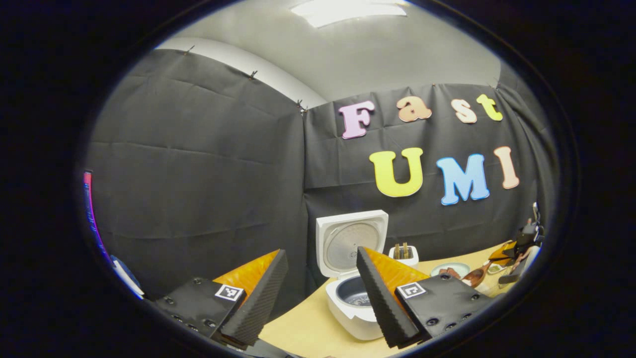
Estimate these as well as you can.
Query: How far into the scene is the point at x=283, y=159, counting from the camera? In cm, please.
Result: roughly 112 centimeters
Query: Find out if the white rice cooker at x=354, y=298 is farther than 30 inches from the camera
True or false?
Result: false
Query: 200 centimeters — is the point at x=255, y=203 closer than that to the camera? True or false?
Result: true
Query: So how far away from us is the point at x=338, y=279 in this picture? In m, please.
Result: roughly 0.46 meters
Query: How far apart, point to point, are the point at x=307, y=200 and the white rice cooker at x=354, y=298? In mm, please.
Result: roughly 886 millimeters
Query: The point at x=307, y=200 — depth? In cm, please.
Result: roughly 121 centimeters
